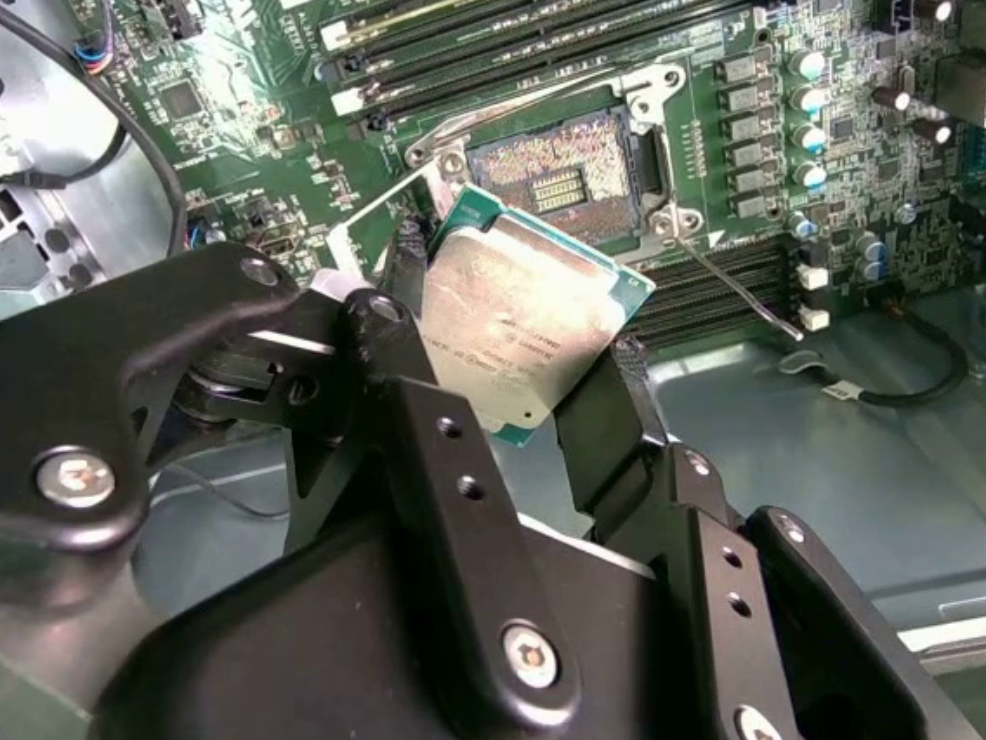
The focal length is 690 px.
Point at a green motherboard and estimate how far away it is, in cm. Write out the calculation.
Pixel: (723, 99)
Edges: (162, 145), (962, 145)
Apparent size = 962 − 162 = 800 px
True size ≈ 29.8 cm
Depth = focal length × true size / apparent size = 690 × 29.8 / 800 = 25.7 cm
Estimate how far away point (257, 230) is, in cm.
27.2
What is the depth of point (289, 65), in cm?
23.8
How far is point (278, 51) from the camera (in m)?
0.24
